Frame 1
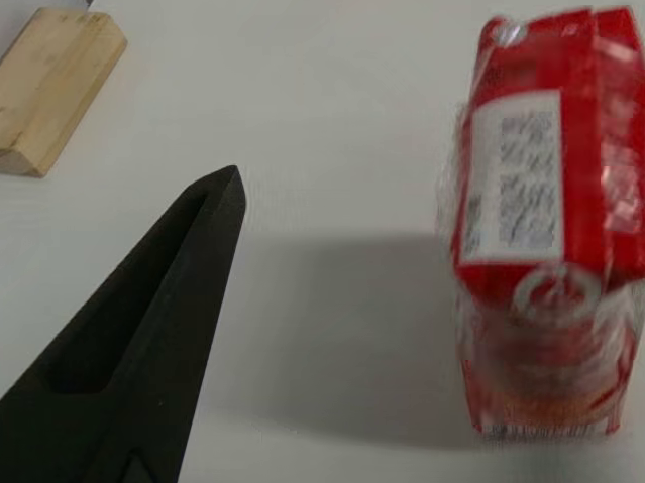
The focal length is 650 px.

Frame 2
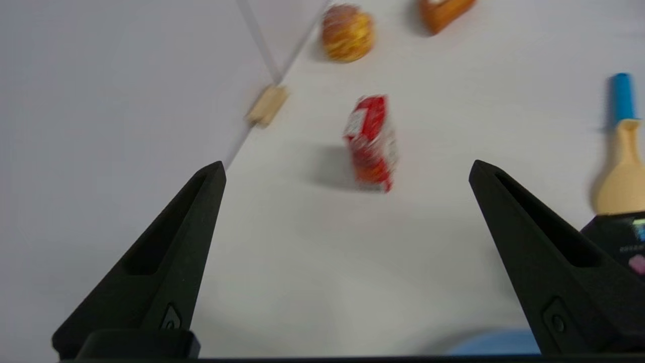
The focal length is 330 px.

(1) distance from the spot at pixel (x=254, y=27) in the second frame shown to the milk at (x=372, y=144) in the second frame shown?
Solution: It's about 26.6cm.
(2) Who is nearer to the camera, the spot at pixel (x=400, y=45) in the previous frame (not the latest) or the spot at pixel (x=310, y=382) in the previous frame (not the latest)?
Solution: Going with the spot at pixel (x=310, y=382) in the previous frame (not the latest).
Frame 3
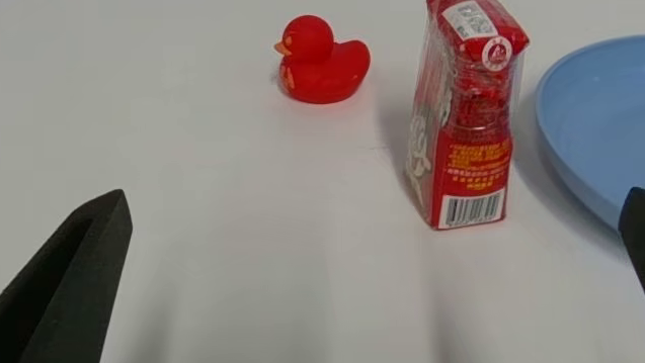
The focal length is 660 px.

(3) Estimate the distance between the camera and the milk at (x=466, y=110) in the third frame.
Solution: Roughly 24.9cm from the viewpoint.
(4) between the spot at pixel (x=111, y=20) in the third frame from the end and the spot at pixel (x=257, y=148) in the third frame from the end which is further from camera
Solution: the spot at pixel (x=111, y=20) in the third frame from the end
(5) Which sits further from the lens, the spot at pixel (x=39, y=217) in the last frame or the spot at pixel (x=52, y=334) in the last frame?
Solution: The spot at pixel (x=39, y=217) in the last frame lies farther out.
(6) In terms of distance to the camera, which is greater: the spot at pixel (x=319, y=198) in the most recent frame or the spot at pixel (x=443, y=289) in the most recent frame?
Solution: That's the spot at pixel (x=319, y=198) in the most recent frame.
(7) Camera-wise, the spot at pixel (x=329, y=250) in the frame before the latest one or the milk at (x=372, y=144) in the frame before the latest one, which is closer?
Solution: Should be the milk at (x=372, y=144) in the frame before the latest one.
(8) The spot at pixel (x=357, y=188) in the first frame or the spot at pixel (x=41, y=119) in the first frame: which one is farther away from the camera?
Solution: the spot at pixel (x=41, y=119) in the first frame
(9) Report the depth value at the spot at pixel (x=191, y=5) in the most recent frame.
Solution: 47.7cm from the camera.
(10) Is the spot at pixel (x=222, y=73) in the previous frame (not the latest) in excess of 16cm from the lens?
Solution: yep
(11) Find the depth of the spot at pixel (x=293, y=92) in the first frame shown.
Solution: Around 23.3cm.
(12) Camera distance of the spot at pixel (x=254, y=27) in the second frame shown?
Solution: About 42.3cm from the camera.
